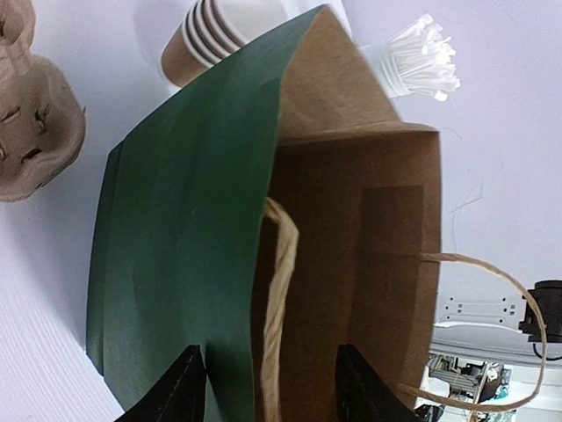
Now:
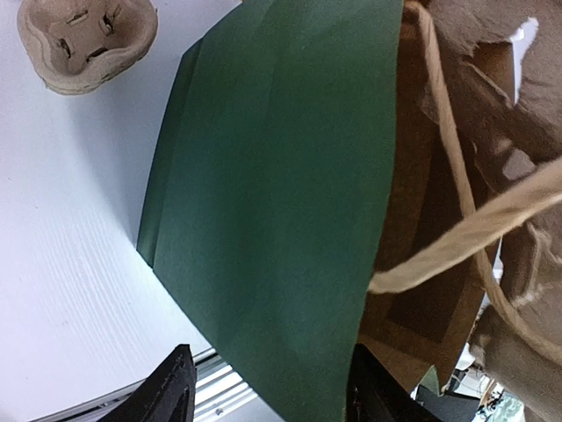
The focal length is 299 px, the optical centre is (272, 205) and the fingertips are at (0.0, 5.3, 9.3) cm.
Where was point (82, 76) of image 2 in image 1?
[16, 185]
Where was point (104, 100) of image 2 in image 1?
[40, 203]
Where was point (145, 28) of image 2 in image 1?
[73, 131]
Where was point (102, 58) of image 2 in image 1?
[34, 165]
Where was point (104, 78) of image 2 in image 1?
[37, 187]
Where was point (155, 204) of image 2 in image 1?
[98, 309]
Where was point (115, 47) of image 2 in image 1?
[47, 150]
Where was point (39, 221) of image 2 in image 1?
out of view
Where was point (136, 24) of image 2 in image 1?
[65, 126]
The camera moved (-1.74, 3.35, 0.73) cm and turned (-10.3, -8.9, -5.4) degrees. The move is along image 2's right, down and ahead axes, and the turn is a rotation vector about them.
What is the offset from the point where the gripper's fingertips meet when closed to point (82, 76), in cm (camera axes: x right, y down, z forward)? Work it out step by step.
Same point in image 1: (16, 185)
Lens distortion: too large to triangulate
Depth ~ 17.5 cm
Right of the camera ~ -14.1 cm
Down from the camera ~ -9.5 cm
Offset = (right, down, depth) - fingertips = (-14.1, -9.5, 17.5) - (0.0, 5.3, 9.3) = (-14.1, -14.8, 8.2) cm
Would closing now pinch that exact spot? no
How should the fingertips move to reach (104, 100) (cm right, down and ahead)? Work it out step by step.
Same point in image 1: (40, 203)
Lens distortion: too large to triangulate
Depth ~ 24.3 cm
Right of the camera ~ -16.1 cm
Down from the camera ~ -10.1 cm
Offset = (right, down, depth) - fingertips = (-16.1, -10.1, 24.3) - (0.0, 5.3, 9.3) = (-16.1, -15.4, 15.0) cm
Would closing now pinch that exact spot? no
